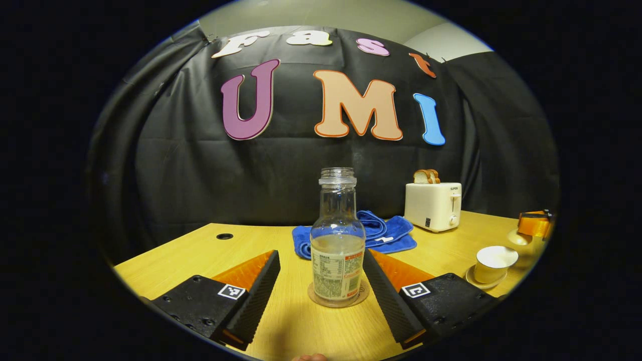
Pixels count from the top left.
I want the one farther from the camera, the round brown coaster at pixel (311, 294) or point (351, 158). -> Point (351, 158) is the farther one.
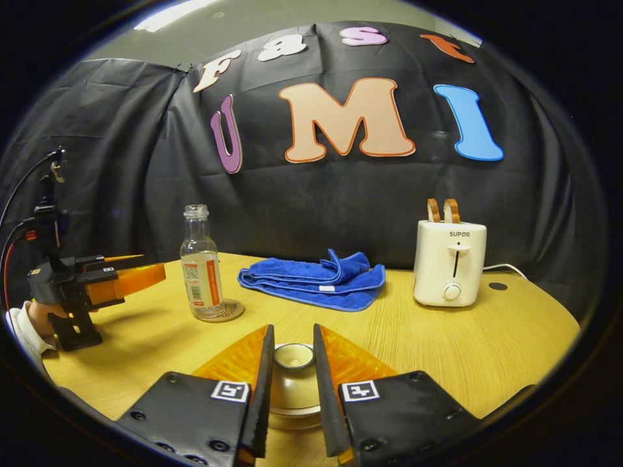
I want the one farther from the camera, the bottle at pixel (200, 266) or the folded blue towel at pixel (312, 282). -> The folded blue towel is the farther one.
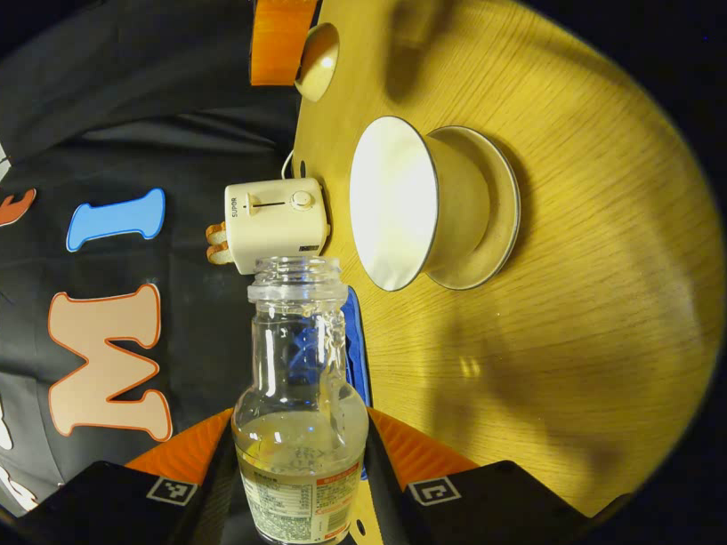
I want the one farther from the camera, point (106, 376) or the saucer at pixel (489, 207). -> Point (106, 376) is the farther one.
